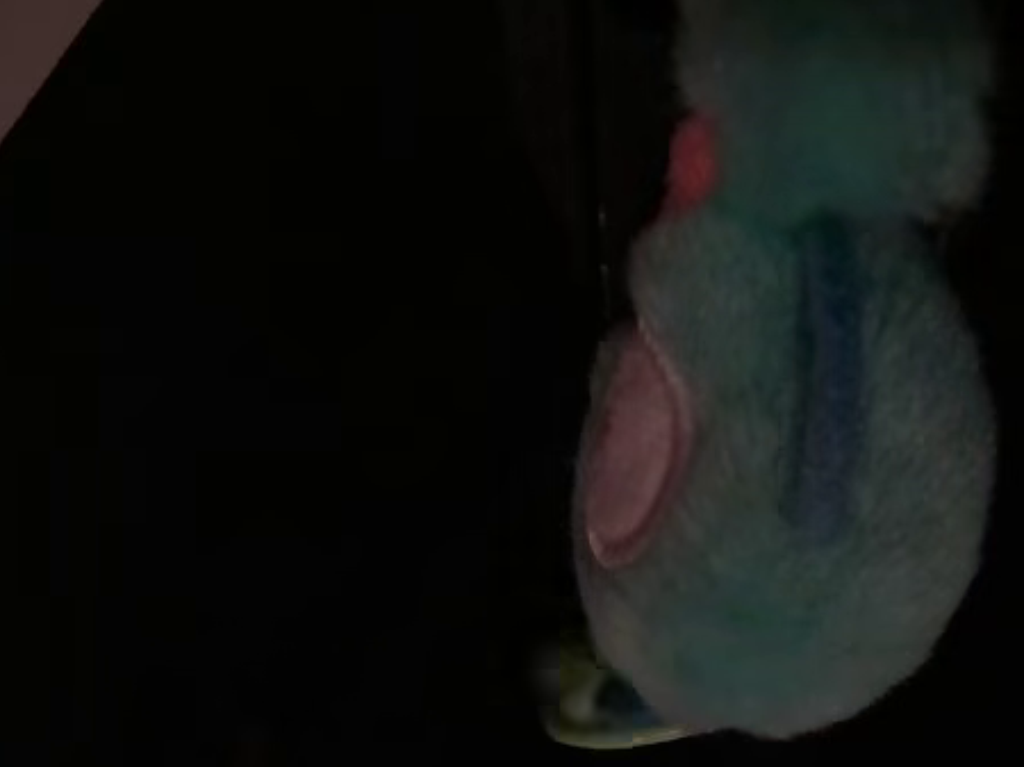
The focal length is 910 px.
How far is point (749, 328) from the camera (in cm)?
6.6
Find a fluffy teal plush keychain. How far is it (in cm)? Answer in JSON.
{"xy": [786, 465], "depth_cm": 6.7}
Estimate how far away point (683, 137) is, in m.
0.07
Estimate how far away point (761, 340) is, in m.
0.07
